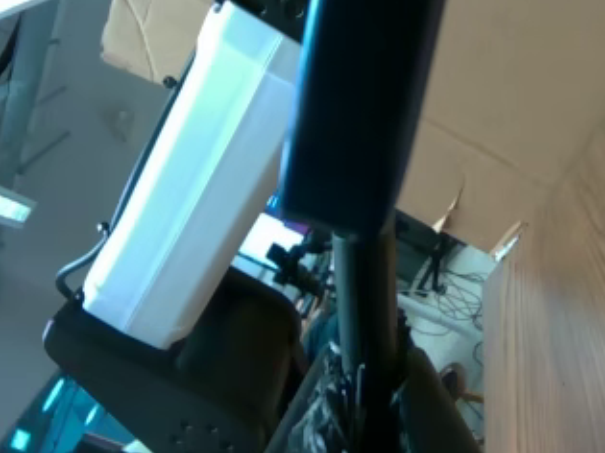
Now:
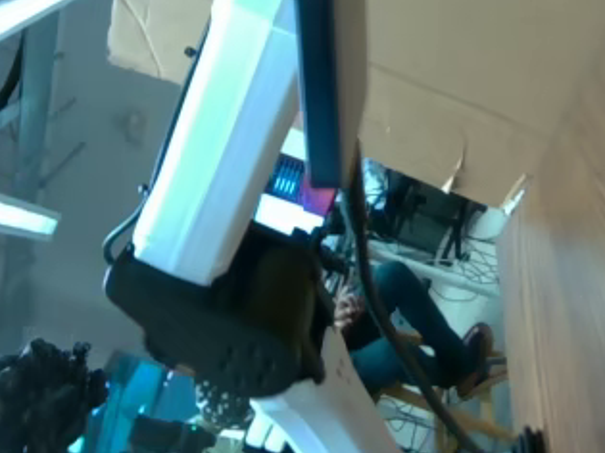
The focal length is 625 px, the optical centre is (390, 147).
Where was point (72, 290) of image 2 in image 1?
[38, 280]
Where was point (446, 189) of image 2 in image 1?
[437, 228]
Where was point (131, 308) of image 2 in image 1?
moved
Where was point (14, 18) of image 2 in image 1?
[12, 0]
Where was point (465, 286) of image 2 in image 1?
[440, 321]
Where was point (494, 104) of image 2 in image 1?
[496, 145]
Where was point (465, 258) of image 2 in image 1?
[442, 291]
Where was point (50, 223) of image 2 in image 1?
[24, 211]
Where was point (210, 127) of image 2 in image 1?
moved
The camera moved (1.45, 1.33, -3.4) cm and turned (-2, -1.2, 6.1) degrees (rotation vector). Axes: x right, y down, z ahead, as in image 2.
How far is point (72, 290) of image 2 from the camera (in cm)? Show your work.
In image 1: (38, 280)
Lens distortion: small
With the camera's turn undone = (38, 280) rotated by (2, 1.2, -6.1) degrees = (72, 291)
Parallax in y = 291 - 290 = 1 px, too small to triangulate
Depth by eye ~ 529.9 cm
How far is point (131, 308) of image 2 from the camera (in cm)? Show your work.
In image 1: it moved, so can't triangulate
Depth by eye ~ 35.2 cm
